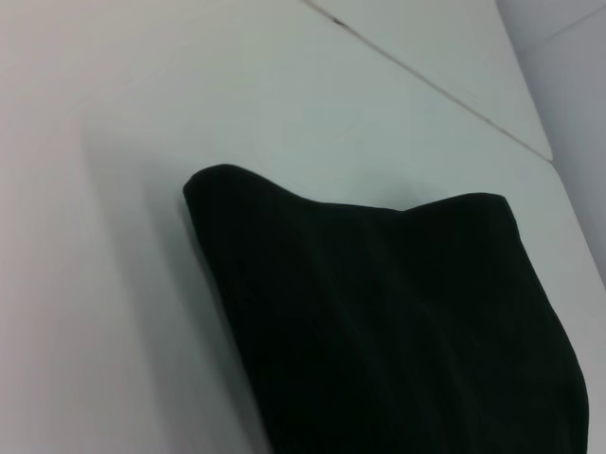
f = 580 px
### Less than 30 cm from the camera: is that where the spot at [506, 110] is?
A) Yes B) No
B

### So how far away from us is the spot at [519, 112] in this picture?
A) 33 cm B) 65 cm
B

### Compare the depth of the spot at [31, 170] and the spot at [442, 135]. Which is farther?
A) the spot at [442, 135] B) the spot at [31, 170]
A

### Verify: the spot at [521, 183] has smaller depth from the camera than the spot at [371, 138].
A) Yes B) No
B

